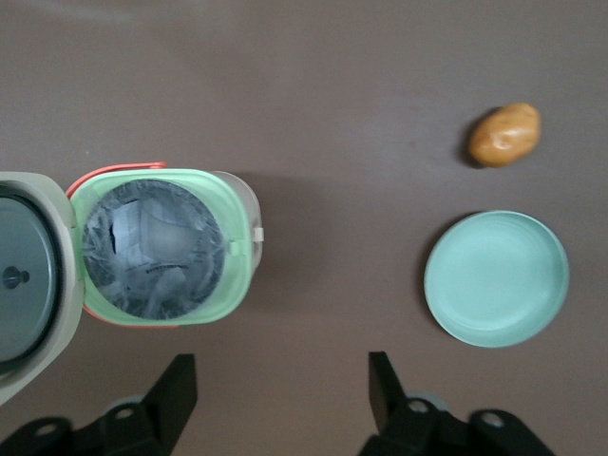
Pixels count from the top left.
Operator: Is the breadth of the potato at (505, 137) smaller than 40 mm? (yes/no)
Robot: no
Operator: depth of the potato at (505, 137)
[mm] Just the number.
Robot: 450
